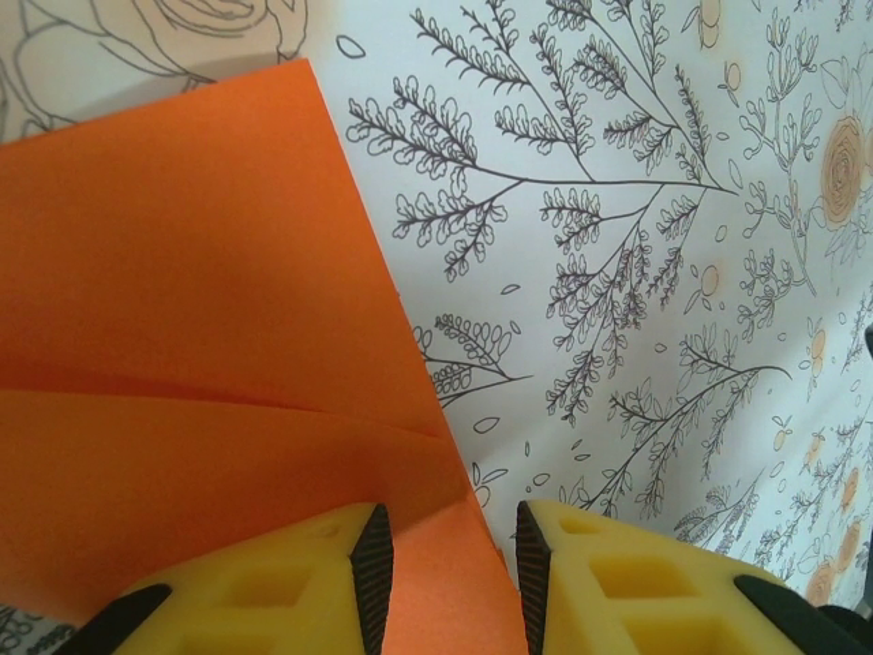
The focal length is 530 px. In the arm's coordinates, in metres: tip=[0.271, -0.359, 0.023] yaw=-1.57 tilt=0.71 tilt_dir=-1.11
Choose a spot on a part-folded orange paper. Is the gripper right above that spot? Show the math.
Part-folded orange paper: pixel (205, 341)
Going straight down, the gripper lands at: (430, 509)
Offset right in the picture ≈ -0.037 m
Offset up in the picture ≈ 0.036 m
Picture right, in the arm's axes = (cos(yaw), sin(yaw)) = (cos(-1.57), sin(-1.57)) = (0.001, -1.000)
Picture up, in the arm's axes = (-sin(yaw), cos(yaw)) = (1.000, 0.001)
Move = offset right × picture right + offset up × picture up = -0.037 × (0.001, -1.000) + 0.036 × (1.000, 0.001) = (0.036, 0.037) m
New position = tip + move = (0.271, -0.359) + (0.036, 0.037) = (0.307, -0.322) m
Distance to move = √(0.036² + 0.037²) = 0.052 m
Lined up (within 0.02 m)? 0.052 ≥ 0.02, so no
